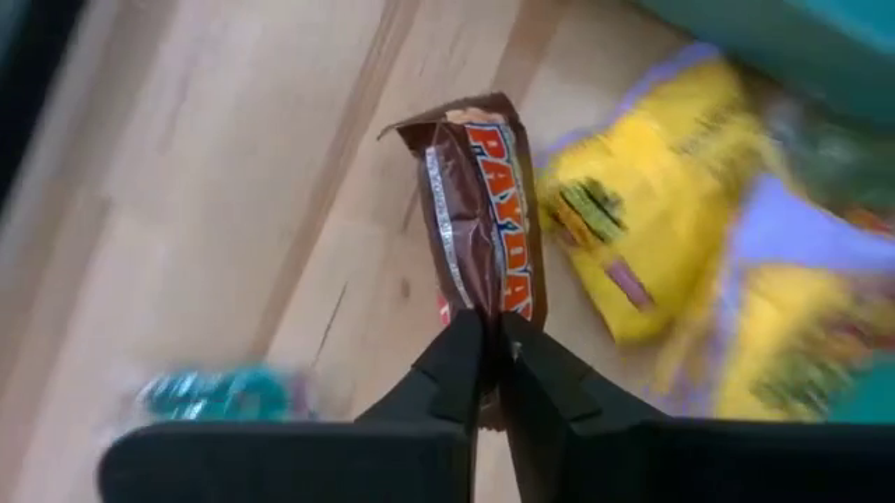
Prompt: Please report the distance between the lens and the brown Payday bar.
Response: 11.1 centimetres

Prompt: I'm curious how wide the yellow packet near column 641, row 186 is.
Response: 6.8 centimetres

